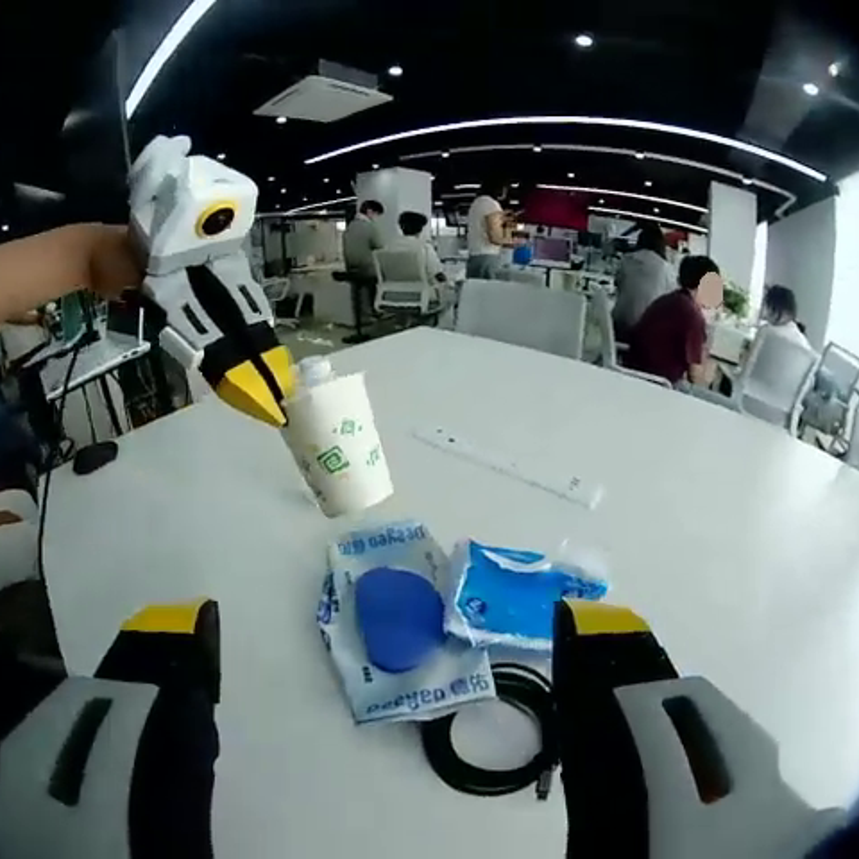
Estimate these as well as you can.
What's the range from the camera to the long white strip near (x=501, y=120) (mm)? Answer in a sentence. The z-distance from the camera to the long white strip near (x=501, y=120) is 3107 millimeters.
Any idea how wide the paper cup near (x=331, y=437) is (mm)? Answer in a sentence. The estimated width of the paper cup near (x=331, y=437) is 56 millimeters.
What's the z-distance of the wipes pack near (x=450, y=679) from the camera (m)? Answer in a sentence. The z-distance from the camera to the wipes pack near (x=450, y=679) is 0.240 meters.
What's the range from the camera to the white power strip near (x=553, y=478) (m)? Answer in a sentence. The z-distance from the camera to the white power strip near (x=553, y=478) is 0.497 meters.
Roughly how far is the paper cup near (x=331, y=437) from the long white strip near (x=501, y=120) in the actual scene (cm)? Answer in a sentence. The distance from the paper cup near (x=331, y=437) to the long white strip near (x=501, y=120) is 489.6 centimeters.
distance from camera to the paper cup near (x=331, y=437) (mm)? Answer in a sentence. The paper cup near (x=331, y=437) appears at a camera distance of 231 millimeters.
